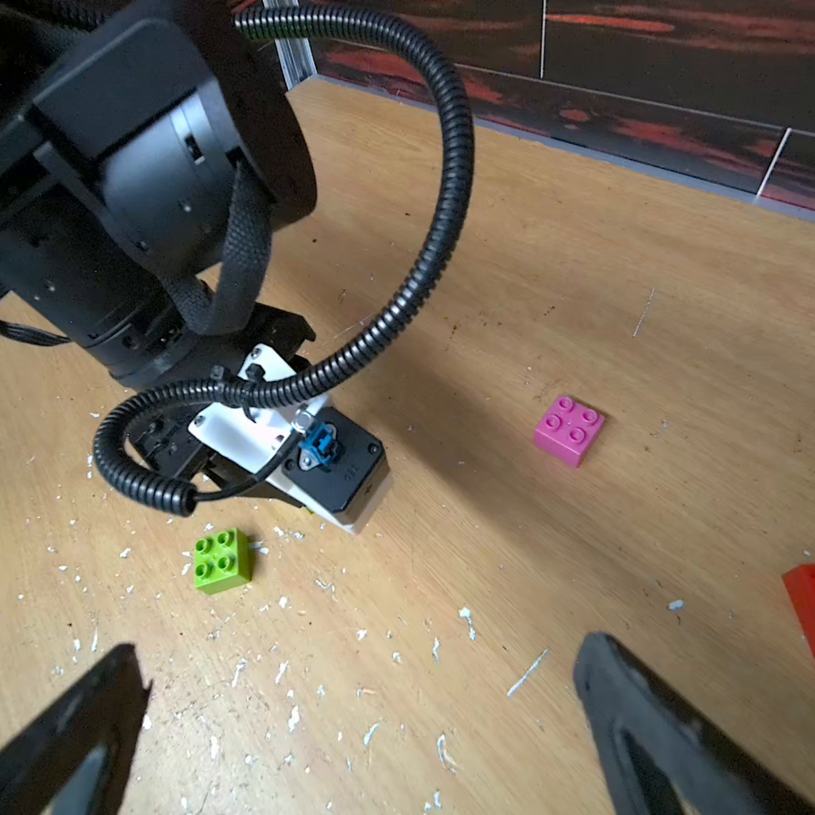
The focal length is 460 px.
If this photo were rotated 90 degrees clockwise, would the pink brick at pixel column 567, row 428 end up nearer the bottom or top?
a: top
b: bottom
b: bottom
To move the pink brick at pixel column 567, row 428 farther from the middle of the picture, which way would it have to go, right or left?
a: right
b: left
a: right
